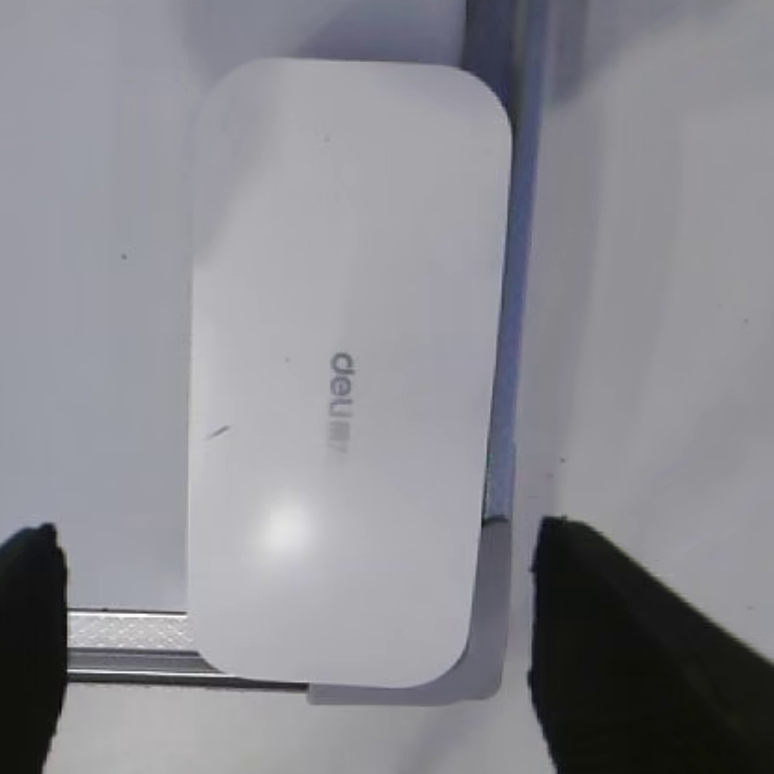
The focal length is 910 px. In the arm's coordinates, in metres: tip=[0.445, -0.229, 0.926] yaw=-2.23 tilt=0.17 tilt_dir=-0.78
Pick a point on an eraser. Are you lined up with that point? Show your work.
Eraser: at (345, 366)
Going straight down, the gripper lands at: (282, 434)
Offset right in the picture ≈ 0.012 m
Offset up in the picture ≈ 0.014 m
Picture right, in the arm's axes = (cos(yaw), sin(yaw)) = (cos(-2.23), sin(-2.23)) = (-0.612, -0.790)
Picture up, in the arm's axes = (-sin(yaw), cos(yaw)) = (0.790, -0.612)
Move = offset right × picture right + offset up × picture up = 0.012 × (-0.612, -0.790) + 0.014 × (0.790, -0.612) = (0.004, -0.018) m
Goal = tip + move = (0.445, -0.229) + (0.004, -0.018) = (0.449, -0.247) m
Length of the move = √(0.004² + (-0.018)²) = 0.018 m
Lined up (within 0.02 m)? 0.018 < 0.02, so yes
